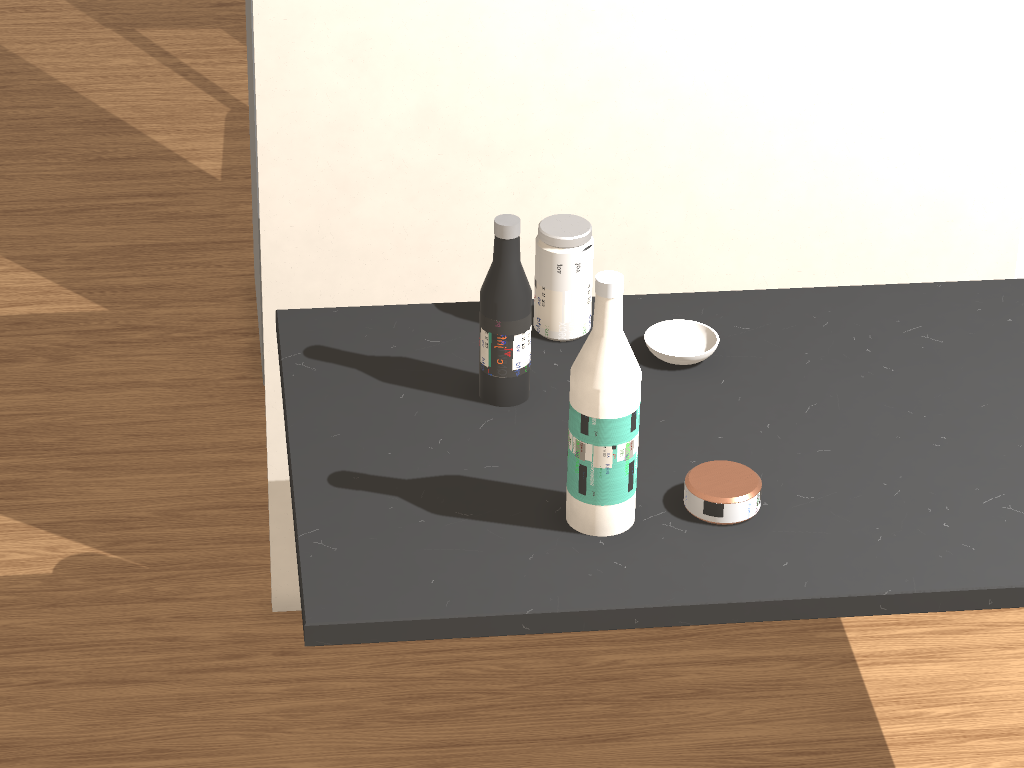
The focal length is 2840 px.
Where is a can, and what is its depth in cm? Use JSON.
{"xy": [722, 492], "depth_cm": 311.1}
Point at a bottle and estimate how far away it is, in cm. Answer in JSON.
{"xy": [505, 321], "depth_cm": 326.6}
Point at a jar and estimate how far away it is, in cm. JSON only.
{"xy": [563, 277], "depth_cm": 340.7}
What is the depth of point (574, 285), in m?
3.42
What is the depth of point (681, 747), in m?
3.77
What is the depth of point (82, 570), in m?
4.10
